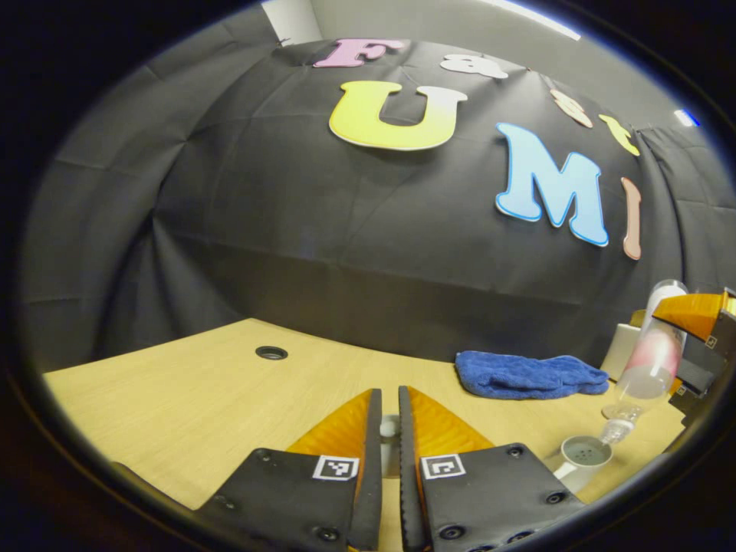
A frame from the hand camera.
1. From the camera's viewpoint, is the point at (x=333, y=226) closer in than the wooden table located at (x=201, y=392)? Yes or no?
No
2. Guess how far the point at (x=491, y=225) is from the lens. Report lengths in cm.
46.7 centimeters
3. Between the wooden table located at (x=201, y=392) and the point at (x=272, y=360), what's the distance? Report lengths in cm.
15.4 centimeters
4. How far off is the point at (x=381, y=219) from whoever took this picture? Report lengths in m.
0.491 meters
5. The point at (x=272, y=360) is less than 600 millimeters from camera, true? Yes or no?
Yes
